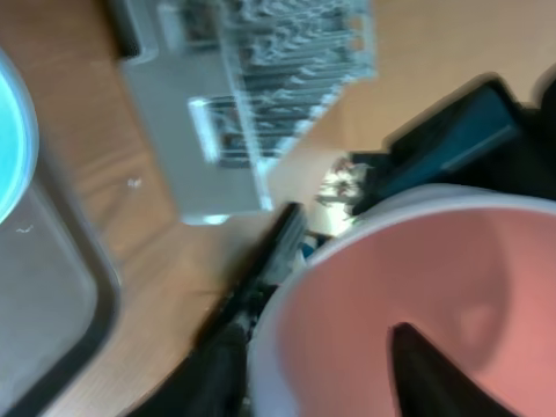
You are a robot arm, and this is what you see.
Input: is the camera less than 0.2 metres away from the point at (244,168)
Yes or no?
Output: no
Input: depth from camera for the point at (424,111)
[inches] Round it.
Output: Roughly 31 inches from the viewpoint.
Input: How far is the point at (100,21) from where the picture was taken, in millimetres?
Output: That's 303 millimetres.
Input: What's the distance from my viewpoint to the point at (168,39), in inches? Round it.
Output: Its depth is about 11 inches.
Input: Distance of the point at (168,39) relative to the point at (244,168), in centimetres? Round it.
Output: 11 centimetres or so.
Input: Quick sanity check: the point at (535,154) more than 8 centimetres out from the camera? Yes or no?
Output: yes
